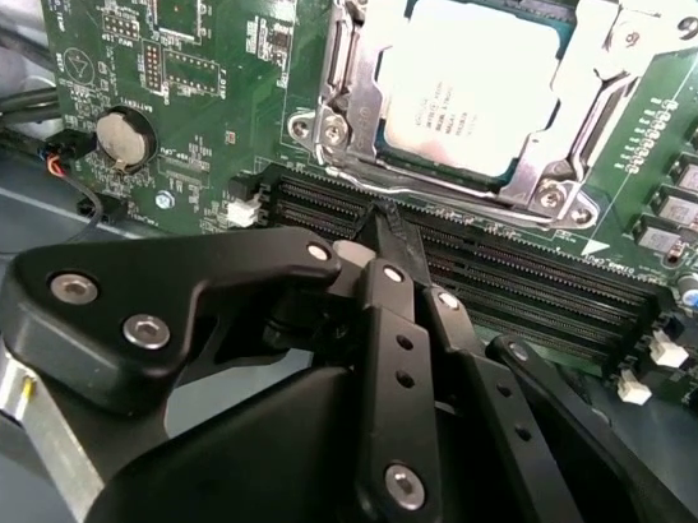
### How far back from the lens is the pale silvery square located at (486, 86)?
0.139 m

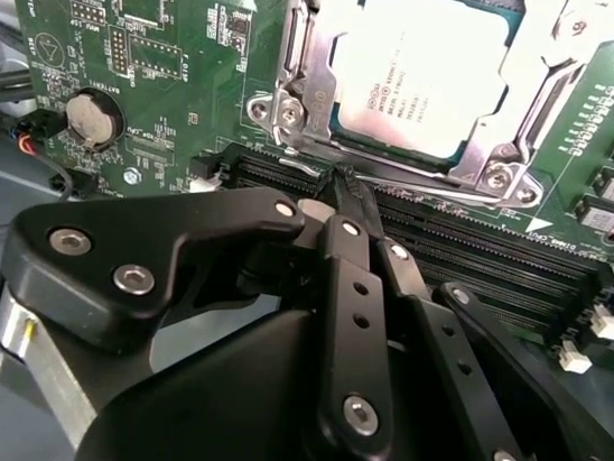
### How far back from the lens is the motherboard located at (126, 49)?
0.158 m

